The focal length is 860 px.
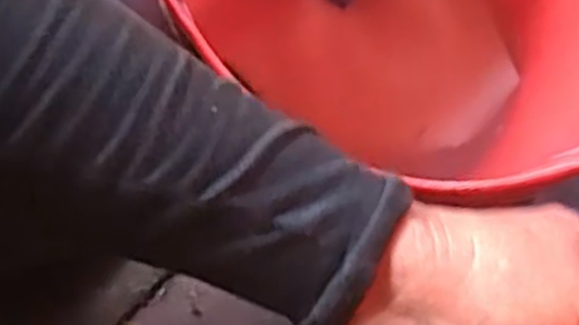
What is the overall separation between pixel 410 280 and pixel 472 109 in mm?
418

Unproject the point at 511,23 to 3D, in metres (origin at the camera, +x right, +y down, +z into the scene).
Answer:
(0.173, -0.109, 0.691)

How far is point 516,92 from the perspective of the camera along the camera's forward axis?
0.690 meters

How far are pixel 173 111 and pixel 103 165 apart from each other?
0.098 ft

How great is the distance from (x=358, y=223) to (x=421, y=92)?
422 millimetres

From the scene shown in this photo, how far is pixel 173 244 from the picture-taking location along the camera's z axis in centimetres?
30.0

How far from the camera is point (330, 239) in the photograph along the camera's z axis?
0.293 metres

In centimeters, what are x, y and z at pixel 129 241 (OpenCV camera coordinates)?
(-5.6, 2.8, 30.1)

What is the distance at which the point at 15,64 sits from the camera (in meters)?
0.271

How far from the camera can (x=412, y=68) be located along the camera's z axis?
70.6cm

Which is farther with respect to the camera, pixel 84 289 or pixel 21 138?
pixel 84 289

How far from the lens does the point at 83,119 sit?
27.7cm

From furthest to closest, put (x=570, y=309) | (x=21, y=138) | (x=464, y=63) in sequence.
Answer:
(x=464, y=63) > (x=570, y=309) > (x=21, y=138)

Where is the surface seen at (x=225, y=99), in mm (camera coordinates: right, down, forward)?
(-22, -22, 301)

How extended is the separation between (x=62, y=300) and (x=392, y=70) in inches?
13.21

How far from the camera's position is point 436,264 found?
0.298 m

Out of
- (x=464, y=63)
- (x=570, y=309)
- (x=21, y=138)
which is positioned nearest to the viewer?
(x=21, y=138)

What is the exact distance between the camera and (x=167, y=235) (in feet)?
0.975

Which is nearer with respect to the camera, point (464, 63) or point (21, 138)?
point (21, 138)

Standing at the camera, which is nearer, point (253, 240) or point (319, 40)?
point (253, 240)

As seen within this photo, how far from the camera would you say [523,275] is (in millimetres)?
300

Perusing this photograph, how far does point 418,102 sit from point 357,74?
54mm
